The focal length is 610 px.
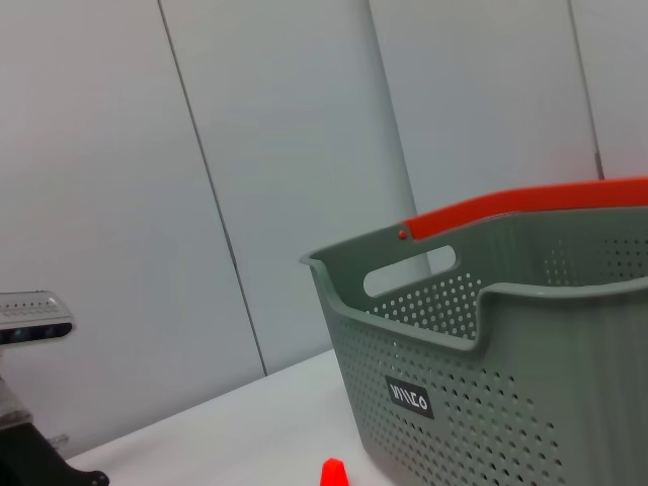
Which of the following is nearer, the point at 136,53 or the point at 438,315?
the point at 438,315

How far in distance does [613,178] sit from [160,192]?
0.556 m

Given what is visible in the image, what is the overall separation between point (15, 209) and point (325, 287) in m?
0.469

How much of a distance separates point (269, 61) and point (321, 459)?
548 millimetres

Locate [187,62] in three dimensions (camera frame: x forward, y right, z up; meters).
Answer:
(0.831, -0.192, 0.246)

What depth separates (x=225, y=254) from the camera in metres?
0.867

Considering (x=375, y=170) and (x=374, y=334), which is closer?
(x=374, y=334)

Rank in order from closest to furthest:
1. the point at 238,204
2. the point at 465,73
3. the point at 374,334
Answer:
the point at 374,334
the point at 465,73
the point at 238,204

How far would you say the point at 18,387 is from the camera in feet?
2.537

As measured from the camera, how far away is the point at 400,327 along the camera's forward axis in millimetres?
397

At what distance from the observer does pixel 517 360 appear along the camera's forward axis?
0.308 m

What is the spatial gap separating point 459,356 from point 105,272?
587 mm

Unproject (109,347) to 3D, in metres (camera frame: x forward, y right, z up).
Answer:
(0.817, -0.292, -0.137)

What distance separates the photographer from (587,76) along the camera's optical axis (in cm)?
55.6

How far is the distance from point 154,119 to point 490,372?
2.062 feet

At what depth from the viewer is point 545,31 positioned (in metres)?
0.591

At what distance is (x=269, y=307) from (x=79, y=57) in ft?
1.367

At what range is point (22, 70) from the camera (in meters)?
0.757

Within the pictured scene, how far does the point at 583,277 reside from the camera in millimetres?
585

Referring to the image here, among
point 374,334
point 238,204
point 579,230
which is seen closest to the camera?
point 374,334

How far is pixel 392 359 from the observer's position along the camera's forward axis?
430 millimetres

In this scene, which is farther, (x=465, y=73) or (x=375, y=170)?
(x=375, y=170)

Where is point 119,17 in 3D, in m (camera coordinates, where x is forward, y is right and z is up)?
(0.795, -0.270, 0.292)
